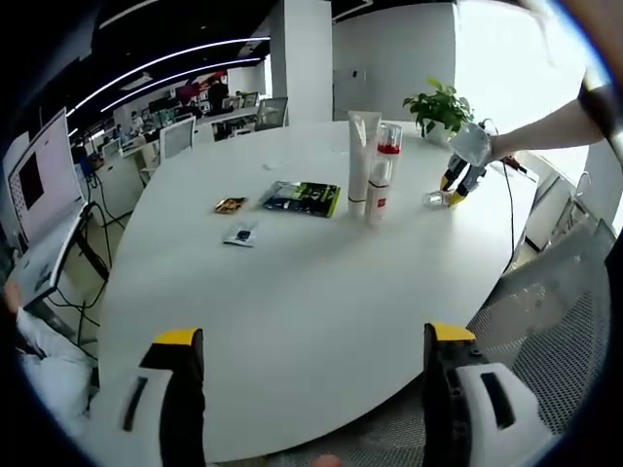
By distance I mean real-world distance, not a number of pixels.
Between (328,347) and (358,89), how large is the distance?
3.613 metres

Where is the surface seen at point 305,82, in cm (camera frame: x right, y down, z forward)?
(-14.3, -211.2, 229.3)

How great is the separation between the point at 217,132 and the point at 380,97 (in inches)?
93.51

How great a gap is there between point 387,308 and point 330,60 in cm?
328.4

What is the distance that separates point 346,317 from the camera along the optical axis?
224 mm

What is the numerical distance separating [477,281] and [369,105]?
130.64 inches

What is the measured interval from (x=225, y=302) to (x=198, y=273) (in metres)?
0.077

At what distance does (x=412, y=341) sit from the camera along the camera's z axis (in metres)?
0.192

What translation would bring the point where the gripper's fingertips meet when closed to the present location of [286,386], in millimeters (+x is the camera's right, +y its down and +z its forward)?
(-26, 103, 38)

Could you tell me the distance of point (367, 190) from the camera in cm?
32.2

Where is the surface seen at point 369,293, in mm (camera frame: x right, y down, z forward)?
(69, 76, 248)

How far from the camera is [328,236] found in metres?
0.332

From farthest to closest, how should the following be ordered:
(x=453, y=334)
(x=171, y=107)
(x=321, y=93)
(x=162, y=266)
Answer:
(x=171, y=107)
(x=321, y=93)
(x=162, y=266)
(x=453, y=334)

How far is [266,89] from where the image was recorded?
4.868 m

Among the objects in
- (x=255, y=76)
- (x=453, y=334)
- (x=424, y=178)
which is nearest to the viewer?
(x=453, y=334)

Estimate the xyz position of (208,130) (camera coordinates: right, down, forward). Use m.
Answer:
(-1.200, -1.159, 1.878)

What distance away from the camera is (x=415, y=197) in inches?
16.77

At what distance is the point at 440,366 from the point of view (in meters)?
0.060

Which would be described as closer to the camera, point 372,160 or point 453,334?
point 453,334

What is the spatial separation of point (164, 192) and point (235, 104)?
3.654 m

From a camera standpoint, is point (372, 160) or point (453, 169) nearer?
point (372, 160)

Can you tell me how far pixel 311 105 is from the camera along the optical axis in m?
2.569

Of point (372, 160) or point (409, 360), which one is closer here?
point (409, 360)

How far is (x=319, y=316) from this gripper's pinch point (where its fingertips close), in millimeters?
112

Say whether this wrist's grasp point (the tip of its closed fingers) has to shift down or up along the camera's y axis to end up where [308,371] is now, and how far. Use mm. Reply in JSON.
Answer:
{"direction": "down", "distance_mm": 90}

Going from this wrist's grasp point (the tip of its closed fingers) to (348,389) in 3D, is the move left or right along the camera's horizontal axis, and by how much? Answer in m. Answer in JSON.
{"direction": "right", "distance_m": 0.036}

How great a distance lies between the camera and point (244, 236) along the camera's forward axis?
335 mm
